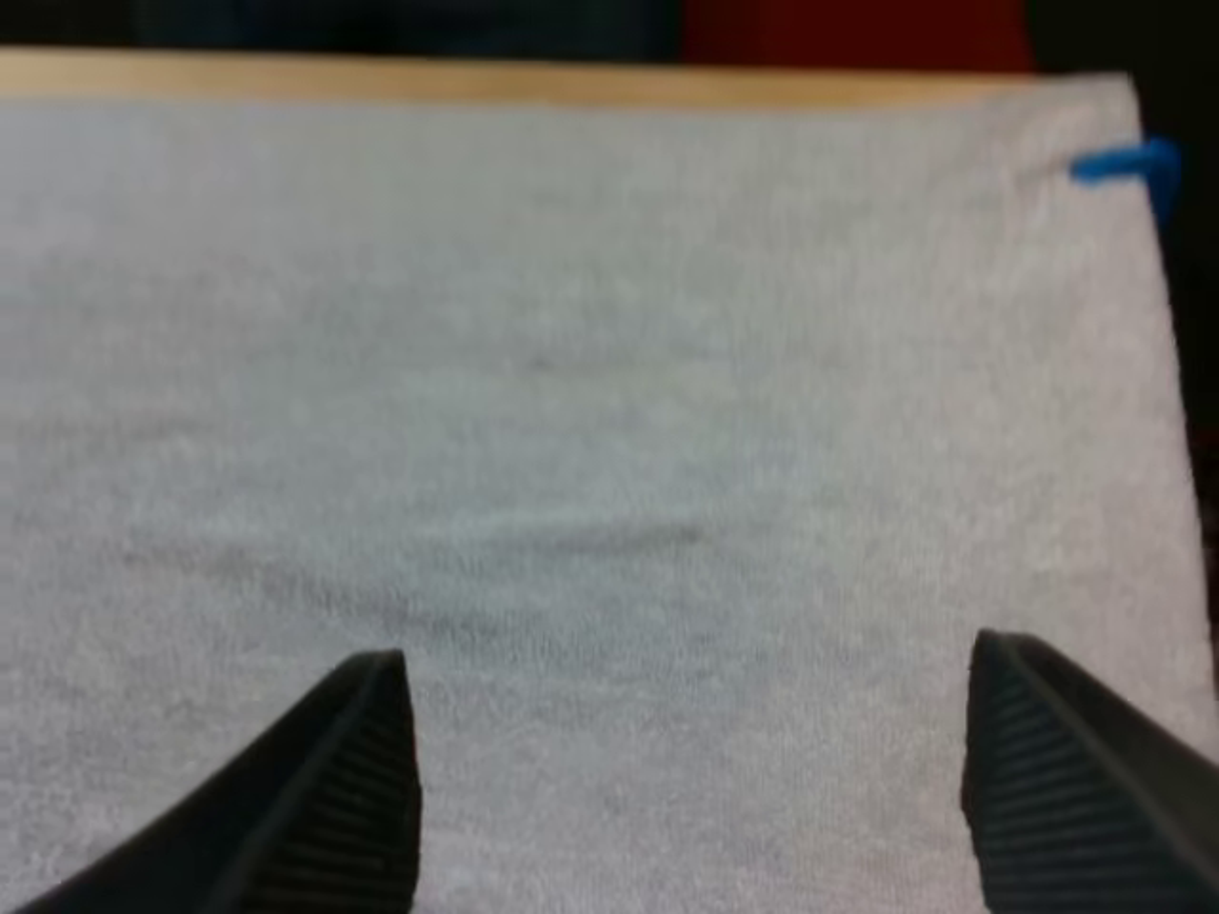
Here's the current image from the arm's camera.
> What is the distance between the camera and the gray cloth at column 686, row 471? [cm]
51.7 cm, roughly.
